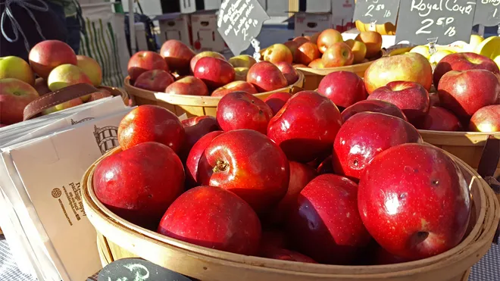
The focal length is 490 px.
Estimate the distance from the camera to the apple basket at (194, 100). Report lengths in millimeters.
Answer:
798
